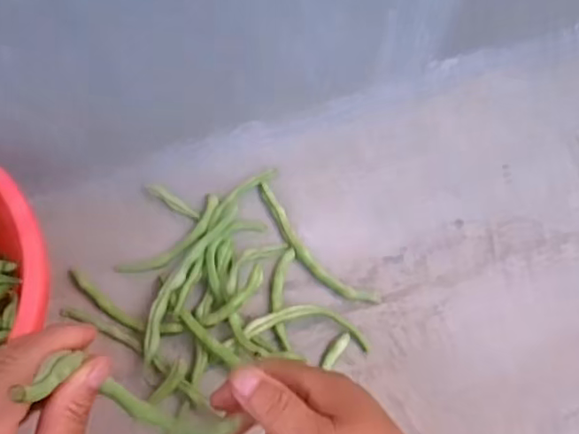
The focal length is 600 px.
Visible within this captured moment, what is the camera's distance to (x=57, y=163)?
1.913 ft

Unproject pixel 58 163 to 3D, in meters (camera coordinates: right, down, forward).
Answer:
(-0.224, -0.052, 0.584)

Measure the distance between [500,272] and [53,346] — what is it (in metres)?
0.487

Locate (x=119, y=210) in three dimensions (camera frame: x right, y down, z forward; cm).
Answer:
(-17.9, -0.7, 63.3)

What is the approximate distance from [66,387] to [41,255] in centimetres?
16.0

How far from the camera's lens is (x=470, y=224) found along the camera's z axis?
0.661 meters

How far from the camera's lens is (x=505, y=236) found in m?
0.653

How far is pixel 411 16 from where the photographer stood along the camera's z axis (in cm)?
65.9

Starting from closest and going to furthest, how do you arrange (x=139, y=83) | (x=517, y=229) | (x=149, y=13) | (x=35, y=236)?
1. (x=35, y=236)
2. (x=149, y=13)
3. (x=139, y=83)
4. (x=517, y=229)

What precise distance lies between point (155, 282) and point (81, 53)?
0.219m

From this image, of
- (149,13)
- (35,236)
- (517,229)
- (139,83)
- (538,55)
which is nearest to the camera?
(35,236)

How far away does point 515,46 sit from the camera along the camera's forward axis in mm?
781

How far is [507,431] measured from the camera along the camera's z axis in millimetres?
530

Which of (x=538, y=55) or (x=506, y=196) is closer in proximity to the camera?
(x=506, y=196)

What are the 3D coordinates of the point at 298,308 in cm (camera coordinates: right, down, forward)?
(0.9, 8.6, 56.2)

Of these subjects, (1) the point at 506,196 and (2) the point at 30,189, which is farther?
(1) the point at 506,196

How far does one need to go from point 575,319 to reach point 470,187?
0.180 metres

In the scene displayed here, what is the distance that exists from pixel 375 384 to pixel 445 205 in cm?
23.1

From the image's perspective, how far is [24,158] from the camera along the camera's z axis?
56.2 centimetres

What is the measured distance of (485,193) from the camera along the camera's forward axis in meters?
0.685

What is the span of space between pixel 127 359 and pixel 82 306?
2.68 inches

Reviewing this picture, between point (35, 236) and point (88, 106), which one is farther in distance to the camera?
point (88, 106)

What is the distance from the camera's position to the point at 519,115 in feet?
2.487
